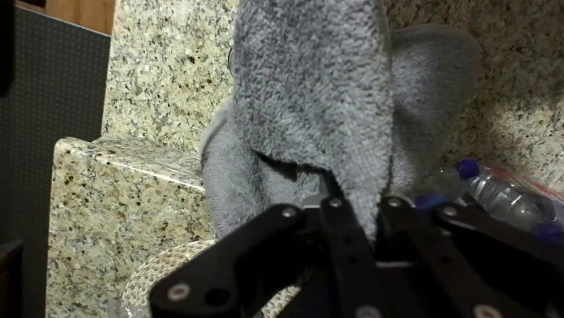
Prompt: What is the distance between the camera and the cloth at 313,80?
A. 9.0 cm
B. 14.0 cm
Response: B

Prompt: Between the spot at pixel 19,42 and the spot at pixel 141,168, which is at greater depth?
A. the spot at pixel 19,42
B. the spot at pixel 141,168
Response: A

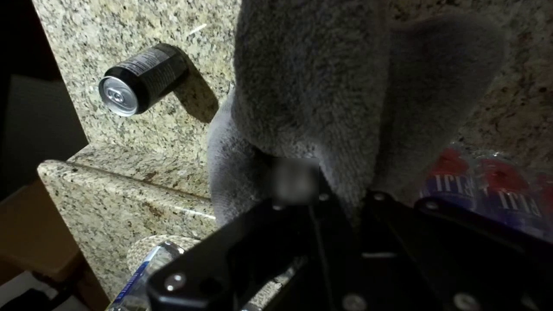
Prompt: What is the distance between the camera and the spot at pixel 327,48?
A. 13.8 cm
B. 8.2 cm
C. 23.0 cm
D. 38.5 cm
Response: A

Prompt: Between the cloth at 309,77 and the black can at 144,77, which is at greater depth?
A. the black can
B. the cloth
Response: A

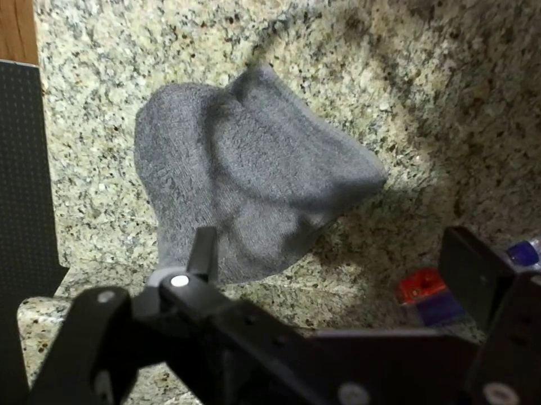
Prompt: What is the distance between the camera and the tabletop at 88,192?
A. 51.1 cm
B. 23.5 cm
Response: A

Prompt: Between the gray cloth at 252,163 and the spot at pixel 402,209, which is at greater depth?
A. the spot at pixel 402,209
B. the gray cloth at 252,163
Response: A

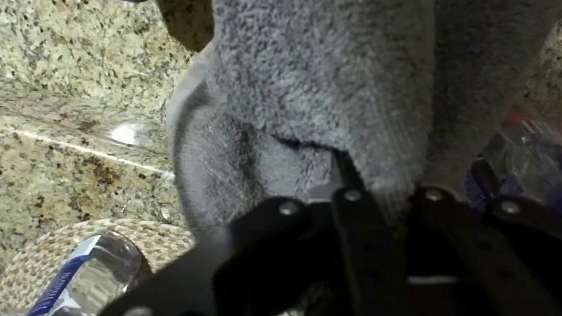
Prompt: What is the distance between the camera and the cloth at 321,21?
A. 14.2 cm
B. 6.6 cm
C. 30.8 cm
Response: A

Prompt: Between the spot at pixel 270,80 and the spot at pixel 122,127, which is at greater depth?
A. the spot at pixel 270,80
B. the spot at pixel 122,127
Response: B

